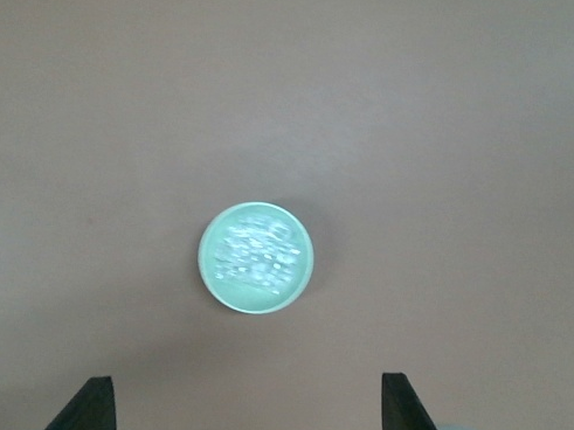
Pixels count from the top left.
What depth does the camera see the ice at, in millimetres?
572 mm
